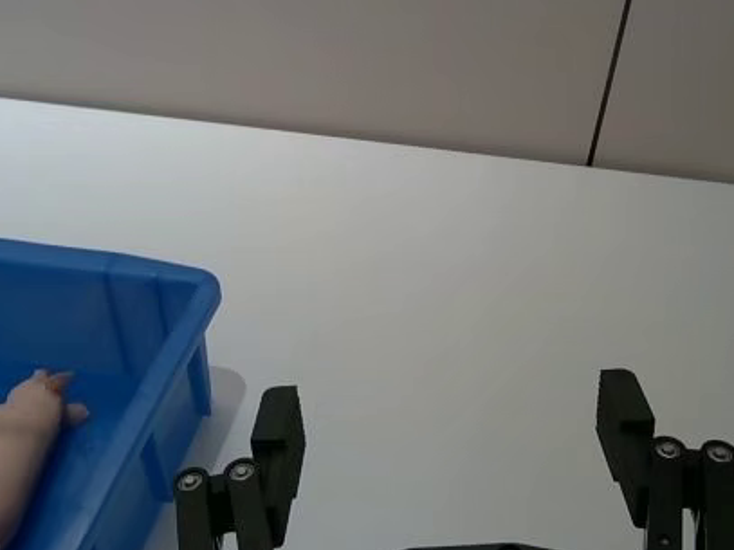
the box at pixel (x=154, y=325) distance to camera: 33.9 cm.
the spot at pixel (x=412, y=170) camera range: 52.7 cm.
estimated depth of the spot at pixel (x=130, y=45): 55.0 cm.
